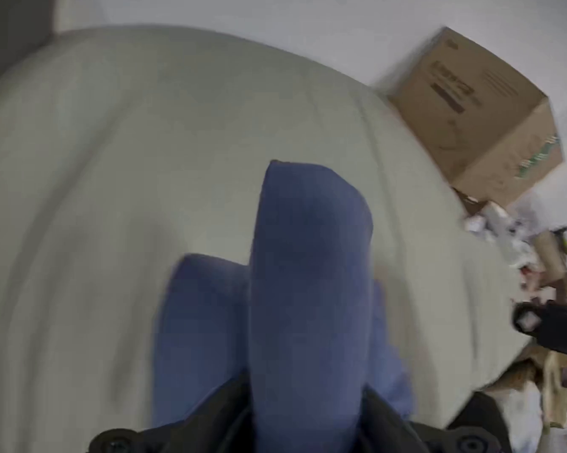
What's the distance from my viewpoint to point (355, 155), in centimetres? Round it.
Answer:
46
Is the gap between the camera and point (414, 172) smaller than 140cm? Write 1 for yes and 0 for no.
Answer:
1
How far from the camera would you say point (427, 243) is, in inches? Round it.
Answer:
16
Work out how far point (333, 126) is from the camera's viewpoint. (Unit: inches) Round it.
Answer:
20
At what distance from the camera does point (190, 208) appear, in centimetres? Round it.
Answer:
24
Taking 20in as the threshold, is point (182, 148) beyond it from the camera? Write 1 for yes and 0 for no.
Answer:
0
